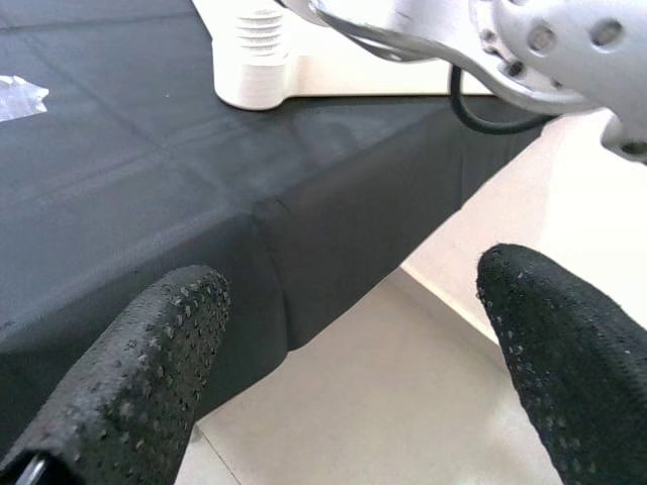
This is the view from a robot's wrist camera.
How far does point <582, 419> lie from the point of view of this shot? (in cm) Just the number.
7

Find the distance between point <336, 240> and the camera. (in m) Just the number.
0.26

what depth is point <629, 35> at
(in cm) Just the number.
10

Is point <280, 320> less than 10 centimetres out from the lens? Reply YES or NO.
NO.

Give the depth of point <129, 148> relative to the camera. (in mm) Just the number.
225

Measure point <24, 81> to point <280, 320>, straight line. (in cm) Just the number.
21

